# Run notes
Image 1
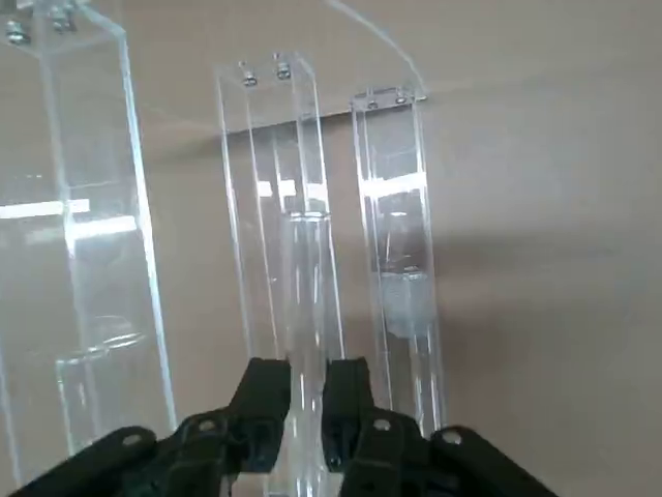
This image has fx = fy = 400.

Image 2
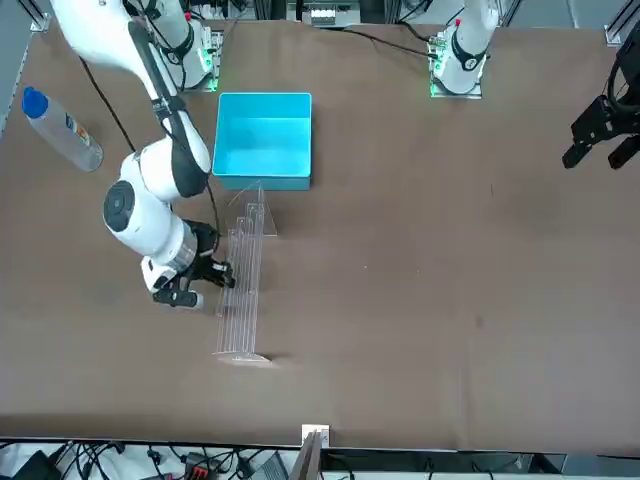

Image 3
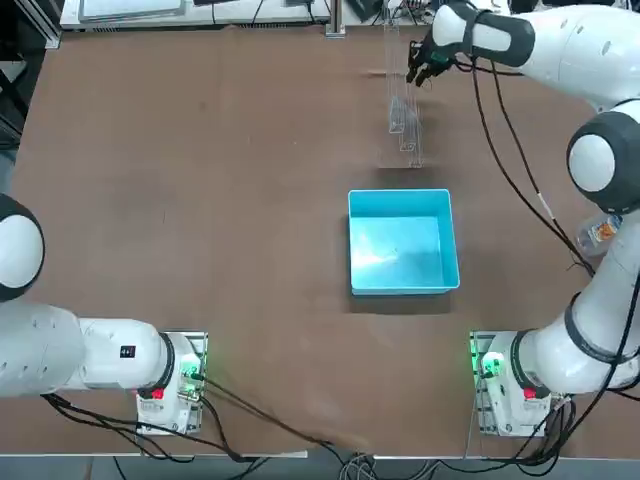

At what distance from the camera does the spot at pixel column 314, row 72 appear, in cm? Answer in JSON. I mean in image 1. {"value_cm": 30.0}
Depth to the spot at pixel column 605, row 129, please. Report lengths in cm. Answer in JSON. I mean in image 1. {"value_cm": 25.6}
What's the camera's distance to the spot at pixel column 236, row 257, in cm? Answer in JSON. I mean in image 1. {"value_cm": 33.0}
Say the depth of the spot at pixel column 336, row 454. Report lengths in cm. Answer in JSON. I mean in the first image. {"value_cm": 11.0}
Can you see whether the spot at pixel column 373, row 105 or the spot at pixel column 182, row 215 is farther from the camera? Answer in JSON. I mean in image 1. {"value": "spot at pixel column 182, row 215"}
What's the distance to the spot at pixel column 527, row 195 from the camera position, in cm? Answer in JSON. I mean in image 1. {"value_cm": 27.1}
